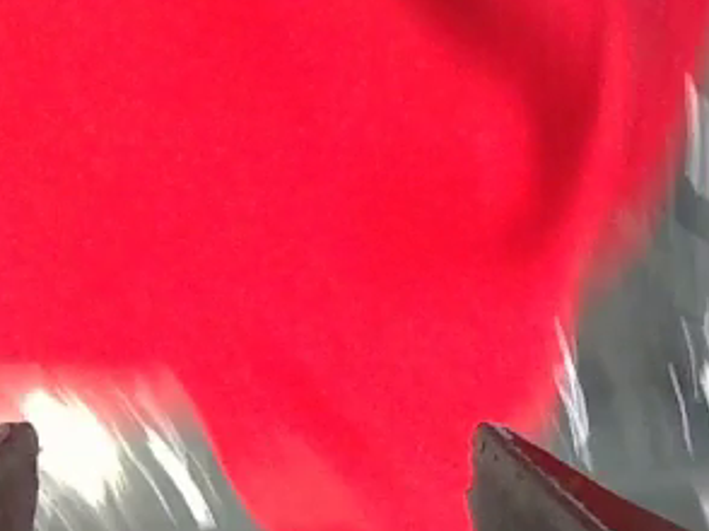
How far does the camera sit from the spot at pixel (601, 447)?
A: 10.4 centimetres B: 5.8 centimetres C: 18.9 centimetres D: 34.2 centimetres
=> D: 34.2 centimetres
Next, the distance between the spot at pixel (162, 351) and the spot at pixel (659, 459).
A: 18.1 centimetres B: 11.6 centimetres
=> A: 18.1 centimetres
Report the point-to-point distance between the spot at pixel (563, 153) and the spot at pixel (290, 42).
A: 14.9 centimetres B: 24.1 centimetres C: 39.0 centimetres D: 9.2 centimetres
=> D: 9.2 centimetres
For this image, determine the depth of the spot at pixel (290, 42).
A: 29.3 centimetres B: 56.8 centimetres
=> A: 29.3 centimetres
